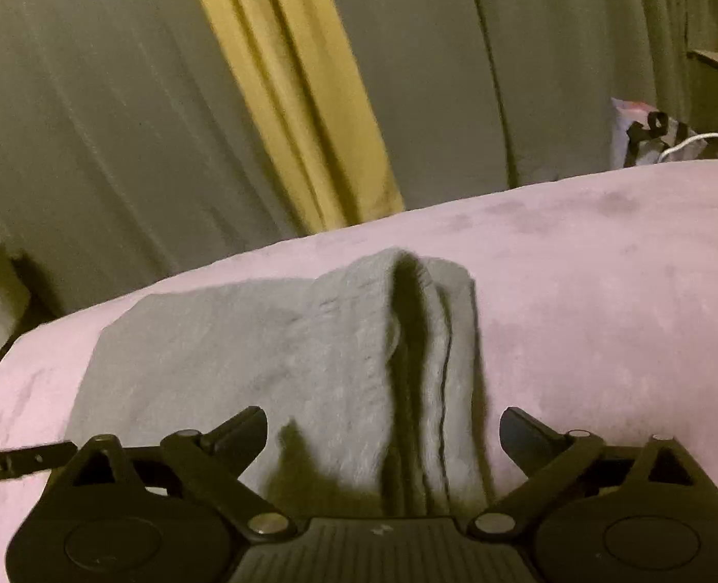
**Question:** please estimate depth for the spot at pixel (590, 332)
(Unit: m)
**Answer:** ~0.209 m

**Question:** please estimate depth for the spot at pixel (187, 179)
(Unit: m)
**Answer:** ~1.016 m

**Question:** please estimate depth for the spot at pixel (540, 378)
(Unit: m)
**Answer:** ~0.202 m

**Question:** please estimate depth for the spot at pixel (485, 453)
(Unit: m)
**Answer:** ~0.172 m

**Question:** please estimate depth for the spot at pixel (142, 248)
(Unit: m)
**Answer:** ~1.168 m

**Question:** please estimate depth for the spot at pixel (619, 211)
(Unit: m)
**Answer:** ~0.279 m

